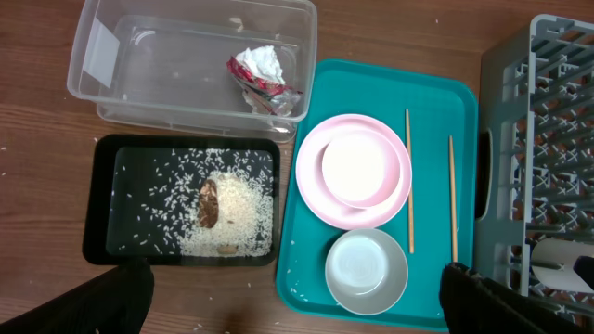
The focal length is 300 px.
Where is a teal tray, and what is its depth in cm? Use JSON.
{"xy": [372, 91], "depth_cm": 52.5}
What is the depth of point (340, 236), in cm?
47.7
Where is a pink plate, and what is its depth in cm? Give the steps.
Position in the image: (345, 217)
Opposite edges: (296, 172), (411, 172)
Apparent size = 411 - 296 = 115 px
Real size ≈ 18.5 cm
Depth = focal length * real size / apparent size = 300 * 18.5 / 115 = 48.3 cm
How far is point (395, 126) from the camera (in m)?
0.517
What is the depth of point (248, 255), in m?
0.460
